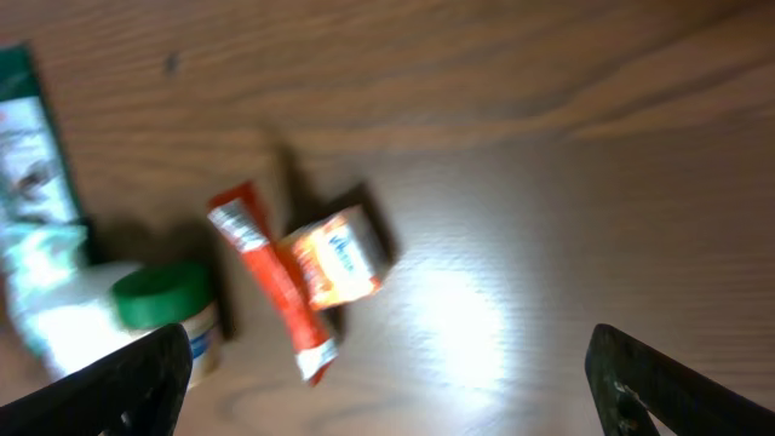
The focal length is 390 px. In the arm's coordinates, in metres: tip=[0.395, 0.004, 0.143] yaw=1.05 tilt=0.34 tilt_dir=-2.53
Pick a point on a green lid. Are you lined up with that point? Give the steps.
Green lid: pixel (162, 294)
Spot straight below the gripper: (462, 206)
Gap right in the image ≈ -0.196 m
Gap up in the image ≈ -0.070 m
Image right, in the arm's axes = (cos(yaw), sin(yaw)) = (cos(1.05), sin(1.05)) = (0.498, 0.867)
Image up, in the arm's axes = (-sin(yaw), cos(yaw)) = (-0.867, 0.498)
Move = gap right × image right + gap up × image up = -0.196 × (0.498, 0.867) + (-0.070) × (-0.867, 0.498) = (-0.037, -0.205) m
Goal = tip + move = (0.395, 0.004) + (-0.037, -0.205) = (0.358, -0.201) m
Length of the move = √((-0.037)² + (-0.205)²) = 0.208 m
Lined up (within 0.02 m)? 0.208 ≥ 0.02, so no
